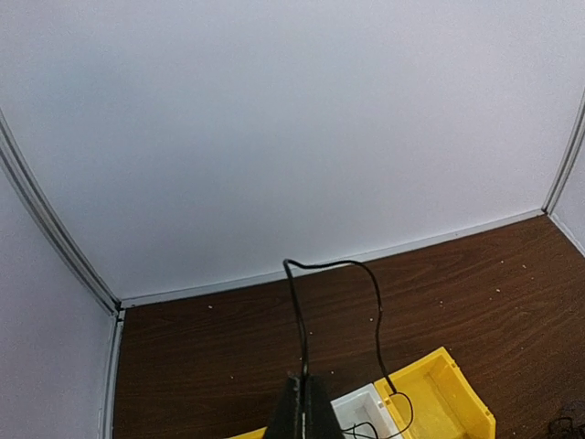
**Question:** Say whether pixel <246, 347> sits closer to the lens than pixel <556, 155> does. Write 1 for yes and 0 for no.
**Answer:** 1

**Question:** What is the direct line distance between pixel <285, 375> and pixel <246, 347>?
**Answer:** About 88 millimetres.

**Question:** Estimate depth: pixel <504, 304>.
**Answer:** About 510 millimetres.

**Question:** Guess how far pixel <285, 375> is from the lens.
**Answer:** About 467 millimetres.

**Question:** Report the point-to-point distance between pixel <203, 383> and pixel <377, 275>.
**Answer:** About 388 millimetres.

